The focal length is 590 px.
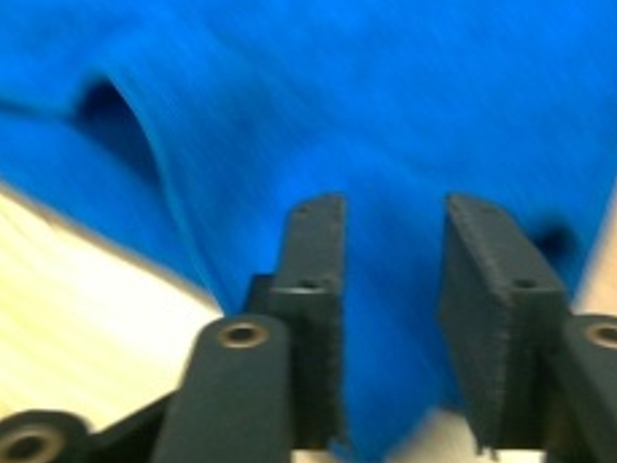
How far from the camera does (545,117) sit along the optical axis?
17.2 centimetres

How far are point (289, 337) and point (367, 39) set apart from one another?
0.503ft

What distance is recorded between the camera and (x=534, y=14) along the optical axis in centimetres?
19.4

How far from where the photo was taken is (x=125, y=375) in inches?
6.17

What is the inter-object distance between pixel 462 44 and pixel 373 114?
0.136 ft

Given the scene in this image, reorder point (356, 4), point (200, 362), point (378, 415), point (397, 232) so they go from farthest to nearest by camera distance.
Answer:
point (356, 4) > point (397, 232) > point (378, 415) > point (200, 362)

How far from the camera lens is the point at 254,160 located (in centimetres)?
16.9

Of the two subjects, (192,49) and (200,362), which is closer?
(200,362)

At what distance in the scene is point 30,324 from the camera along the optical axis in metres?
0.169

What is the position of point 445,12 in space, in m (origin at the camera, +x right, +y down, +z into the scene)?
(0.049, -0.078, 0.201)

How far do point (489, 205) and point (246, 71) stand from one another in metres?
0.098

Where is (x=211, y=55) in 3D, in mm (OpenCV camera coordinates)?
(-27, -50, 167)

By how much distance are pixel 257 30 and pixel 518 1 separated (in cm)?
9.4

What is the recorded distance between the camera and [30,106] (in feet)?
0.658

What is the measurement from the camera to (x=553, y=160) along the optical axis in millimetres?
165

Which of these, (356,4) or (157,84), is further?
(356,4)

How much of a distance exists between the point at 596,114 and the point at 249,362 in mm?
148

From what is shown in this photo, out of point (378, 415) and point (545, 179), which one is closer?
point (378, 415)

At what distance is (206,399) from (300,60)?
0.158m

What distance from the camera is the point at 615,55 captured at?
0.587 feet

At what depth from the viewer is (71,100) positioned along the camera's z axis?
19.7cm

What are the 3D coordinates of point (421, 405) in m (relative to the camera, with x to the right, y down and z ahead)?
(0.024, 0.037, 0.124)

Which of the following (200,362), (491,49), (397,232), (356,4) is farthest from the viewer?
(356,4)
